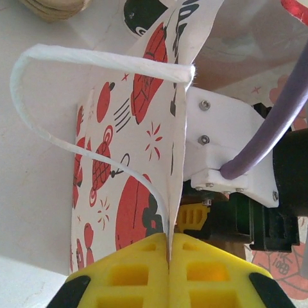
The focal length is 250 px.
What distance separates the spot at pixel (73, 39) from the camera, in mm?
330 millimetres

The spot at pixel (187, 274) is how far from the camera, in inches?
2.6 inches

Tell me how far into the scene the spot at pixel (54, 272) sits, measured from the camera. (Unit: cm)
29.0 centimetres

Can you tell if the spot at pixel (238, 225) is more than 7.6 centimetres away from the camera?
yes

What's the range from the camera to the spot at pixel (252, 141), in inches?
3.8 inches

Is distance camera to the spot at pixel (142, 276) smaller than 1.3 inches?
no

